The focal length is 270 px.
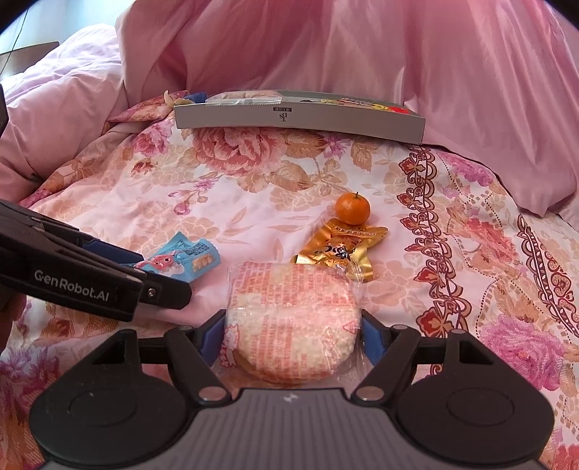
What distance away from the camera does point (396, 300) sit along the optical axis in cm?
16.3

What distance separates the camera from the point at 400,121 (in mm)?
273

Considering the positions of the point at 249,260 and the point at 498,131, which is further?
the point at 498,131

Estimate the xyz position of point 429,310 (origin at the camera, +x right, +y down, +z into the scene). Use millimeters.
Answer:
(92, 39, 161)

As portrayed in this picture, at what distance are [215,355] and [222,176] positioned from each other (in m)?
0.273

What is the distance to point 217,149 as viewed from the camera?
35.1cm

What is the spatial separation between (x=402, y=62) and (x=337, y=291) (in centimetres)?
50.4

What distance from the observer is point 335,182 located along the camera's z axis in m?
0.319

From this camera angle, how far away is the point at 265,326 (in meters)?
0.111

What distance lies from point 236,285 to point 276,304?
0.023m

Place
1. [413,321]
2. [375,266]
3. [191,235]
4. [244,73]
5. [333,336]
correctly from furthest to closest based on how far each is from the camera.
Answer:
[244,73] > [191,235] > [375,266] > [413,321] > [333,336]

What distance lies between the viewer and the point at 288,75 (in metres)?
0.499

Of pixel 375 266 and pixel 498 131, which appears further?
pixel 498 131

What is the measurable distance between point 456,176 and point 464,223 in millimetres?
61

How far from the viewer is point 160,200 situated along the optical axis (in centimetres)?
27.2

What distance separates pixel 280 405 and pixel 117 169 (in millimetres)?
428

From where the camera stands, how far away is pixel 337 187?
0.310 meters

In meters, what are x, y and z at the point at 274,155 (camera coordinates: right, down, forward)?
(-0.023, -0.127, 0.335)

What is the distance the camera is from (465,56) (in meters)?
0.366

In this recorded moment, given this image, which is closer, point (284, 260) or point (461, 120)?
point (284, 260)

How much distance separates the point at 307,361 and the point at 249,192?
9.05 inches

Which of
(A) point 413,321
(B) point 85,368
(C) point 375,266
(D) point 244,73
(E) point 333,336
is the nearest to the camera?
(B) point 85,368

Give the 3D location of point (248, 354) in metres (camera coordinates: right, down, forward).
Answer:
(-0.018, 0.042, 0.104)
